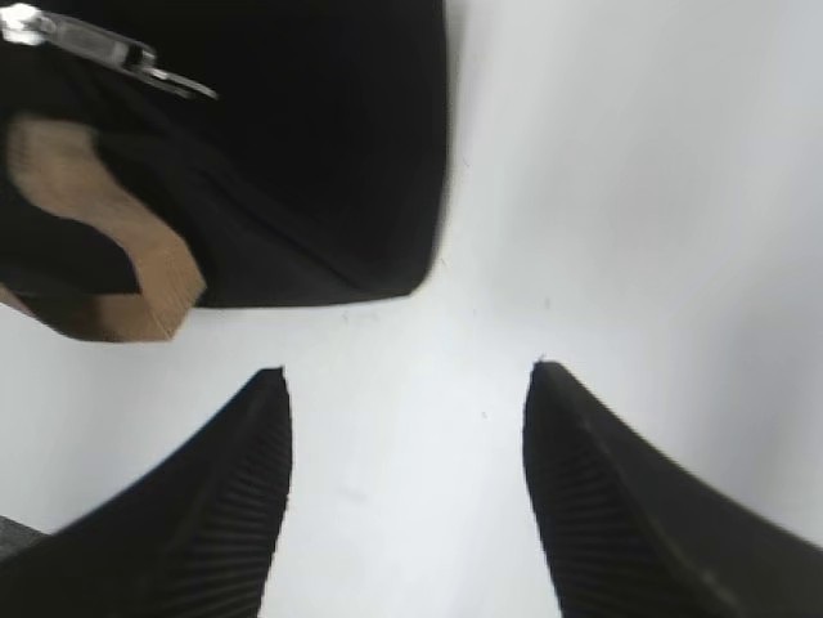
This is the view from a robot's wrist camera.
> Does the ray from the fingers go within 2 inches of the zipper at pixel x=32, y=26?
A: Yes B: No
B
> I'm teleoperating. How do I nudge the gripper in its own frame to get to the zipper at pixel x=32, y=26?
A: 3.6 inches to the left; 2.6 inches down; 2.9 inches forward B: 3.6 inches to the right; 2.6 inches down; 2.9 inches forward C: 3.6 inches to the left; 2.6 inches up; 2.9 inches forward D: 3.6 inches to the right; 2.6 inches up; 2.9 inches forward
C
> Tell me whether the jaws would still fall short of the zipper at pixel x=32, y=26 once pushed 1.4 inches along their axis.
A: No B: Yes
B
